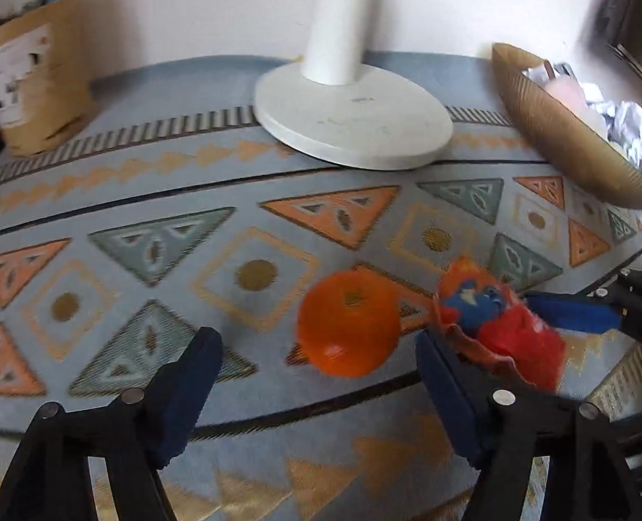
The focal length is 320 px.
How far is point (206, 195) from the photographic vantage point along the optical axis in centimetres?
16.8

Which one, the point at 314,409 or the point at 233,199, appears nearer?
the point at 314,409

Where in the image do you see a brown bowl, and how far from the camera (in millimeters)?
(575, 144), 181 millimeters

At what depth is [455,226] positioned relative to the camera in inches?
7.05

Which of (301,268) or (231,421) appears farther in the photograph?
(301,268)

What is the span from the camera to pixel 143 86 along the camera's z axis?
0.231m

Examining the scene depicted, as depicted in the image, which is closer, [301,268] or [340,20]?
[301,268]

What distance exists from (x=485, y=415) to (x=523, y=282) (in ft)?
0.416

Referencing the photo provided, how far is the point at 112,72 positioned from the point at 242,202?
22.5 centimetres

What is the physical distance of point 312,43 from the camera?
0.681ft

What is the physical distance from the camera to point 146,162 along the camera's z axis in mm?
179

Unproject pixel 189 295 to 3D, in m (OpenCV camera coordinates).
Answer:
(-0.058, 0.016, 0.134)

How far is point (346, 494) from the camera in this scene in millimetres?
95

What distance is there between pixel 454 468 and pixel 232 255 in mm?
139

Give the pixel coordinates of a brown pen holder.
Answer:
[34,73]

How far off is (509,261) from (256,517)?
185 millimetres

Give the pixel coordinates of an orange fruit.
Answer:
(349, 322)

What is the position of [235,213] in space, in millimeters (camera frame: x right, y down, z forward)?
(-45, -24, 163)

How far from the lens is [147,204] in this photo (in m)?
0.160

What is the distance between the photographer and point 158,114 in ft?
0.690
